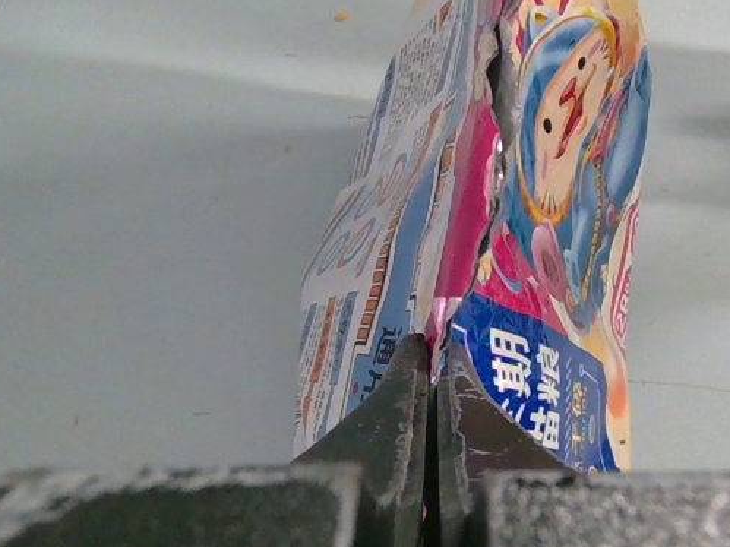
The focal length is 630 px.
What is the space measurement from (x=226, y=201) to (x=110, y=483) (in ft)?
1.470

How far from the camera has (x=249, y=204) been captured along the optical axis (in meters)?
0.469

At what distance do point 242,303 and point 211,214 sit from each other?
73 millimetres

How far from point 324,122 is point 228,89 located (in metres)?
0.081

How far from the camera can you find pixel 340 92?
1.608 feet

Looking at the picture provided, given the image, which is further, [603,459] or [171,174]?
[171,174]

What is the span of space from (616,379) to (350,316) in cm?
15.2

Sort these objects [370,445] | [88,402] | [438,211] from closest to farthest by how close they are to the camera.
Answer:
[370,445]
[438,211]
[88,402]

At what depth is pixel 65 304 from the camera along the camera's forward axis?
1.513 ft

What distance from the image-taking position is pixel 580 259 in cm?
26.2

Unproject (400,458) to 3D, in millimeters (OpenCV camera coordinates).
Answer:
(5, 24, 81)

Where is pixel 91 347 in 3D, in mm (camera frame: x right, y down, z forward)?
(-182, 50, 449)

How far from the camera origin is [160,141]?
49.4 cm

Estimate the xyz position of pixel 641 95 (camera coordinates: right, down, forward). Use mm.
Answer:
(133, -85, 287)

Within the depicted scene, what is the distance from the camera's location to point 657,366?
1.298 feet

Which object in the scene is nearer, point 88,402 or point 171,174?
point 88,402

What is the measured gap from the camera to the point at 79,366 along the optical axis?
0.445m

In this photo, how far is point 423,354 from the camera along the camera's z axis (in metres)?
0.134

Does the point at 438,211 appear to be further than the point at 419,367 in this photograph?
Yes

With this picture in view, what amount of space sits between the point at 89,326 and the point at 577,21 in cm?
37.4

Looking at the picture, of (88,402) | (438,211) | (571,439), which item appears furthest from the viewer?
(88,402)

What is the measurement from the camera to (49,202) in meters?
0.489

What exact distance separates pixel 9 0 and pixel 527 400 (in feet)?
1.852
